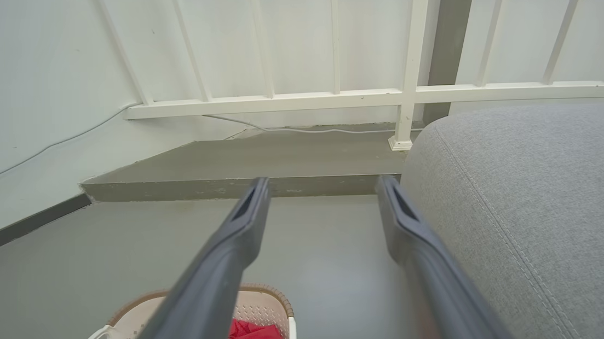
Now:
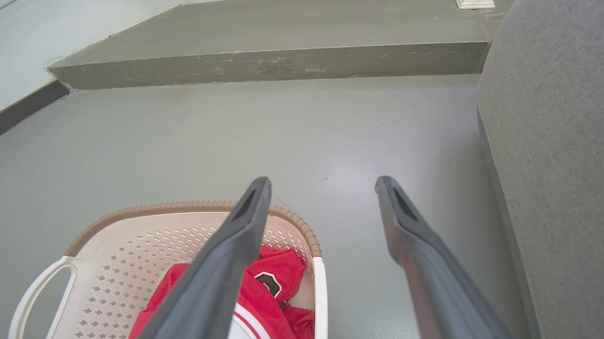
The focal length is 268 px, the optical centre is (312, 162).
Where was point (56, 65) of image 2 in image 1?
[88, 182]
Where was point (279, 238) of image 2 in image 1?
[263, 315]
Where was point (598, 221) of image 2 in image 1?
hidden
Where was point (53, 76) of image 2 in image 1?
[82, 190]
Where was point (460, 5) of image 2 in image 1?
[392, 148]
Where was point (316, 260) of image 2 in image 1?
[290, 320]
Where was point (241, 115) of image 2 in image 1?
hidden
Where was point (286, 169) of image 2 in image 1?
[269, 267]
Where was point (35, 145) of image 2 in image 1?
[53, 247]
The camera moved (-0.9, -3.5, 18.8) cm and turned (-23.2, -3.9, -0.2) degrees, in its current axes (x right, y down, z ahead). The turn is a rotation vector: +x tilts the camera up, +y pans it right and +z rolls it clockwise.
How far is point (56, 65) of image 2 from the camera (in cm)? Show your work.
In image 1: (88, 182)
Lens distortion: too large to triangulate
Depth by eye ≈ 65.8 cm
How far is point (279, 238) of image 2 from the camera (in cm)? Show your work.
In image 1: (263, 315)
Lens distortion: small
With the camera's turn undone = (263, 315) rotated by (23.2, 3.9, 0.2) degrees = (287, 192)
Disparity in y = 192 - 238 = -46 px
Pixels from centre = 192 - 162 = 30 px
Depth = (focal length · move down - pixels from centre · move ahead) / disparity = (268 · (-3.5) - 30 · 18.8) / (-46) = (-938 - 564) / (-46) = -1502 / (-46) = 32.7 cm
